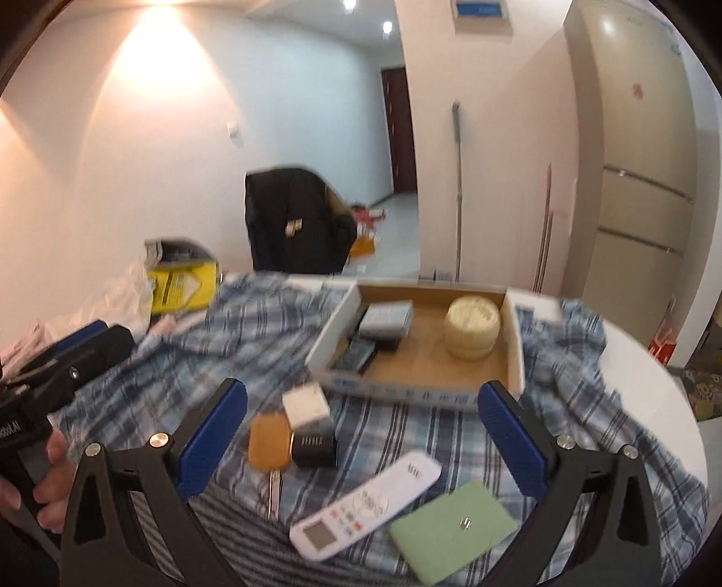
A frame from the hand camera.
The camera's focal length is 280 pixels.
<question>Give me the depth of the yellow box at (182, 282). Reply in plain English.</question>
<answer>Roughly 57.8 cm.</answer>
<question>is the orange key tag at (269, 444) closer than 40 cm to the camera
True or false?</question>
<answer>true</answer>
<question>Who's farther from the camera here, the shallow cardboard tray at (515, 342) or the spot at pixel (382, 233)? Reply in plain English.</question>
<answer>The spot at pixel (382, 233) is further.</answer>
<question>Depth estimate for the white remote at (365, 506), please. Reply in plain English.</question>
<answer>That's 18.7 cm.</answer>
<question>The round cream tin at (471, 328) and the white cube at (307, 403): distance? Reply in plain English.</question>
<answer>They're about 20.9 cm apart.</answer>
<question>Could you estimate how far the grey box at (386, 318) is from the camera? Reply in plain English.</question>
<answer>Roughly 36.4 cm from the viewpoint.</answer>
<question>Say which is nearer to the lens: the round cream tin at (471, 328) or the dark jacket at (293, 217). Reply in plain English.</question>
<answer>Should be the round cream tin.</answer>
